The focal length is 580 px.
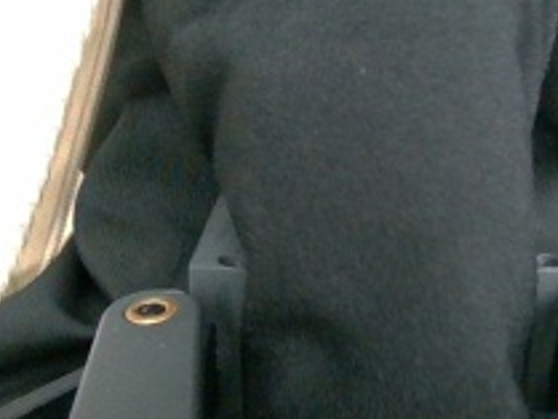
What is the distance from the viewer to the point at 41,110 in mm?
138

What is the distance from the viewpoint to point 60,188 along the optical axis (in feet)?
0.446

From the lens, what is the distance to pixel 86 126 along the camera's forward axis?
133 mm

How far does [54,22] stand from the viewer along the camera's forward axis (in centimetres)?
13.9

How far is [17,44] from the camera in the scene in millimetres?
139

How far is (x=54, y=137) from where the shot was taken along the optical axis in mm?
136

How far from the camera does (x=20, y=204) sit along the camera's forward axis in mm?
136

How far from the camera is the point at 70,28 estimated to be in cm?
13.8
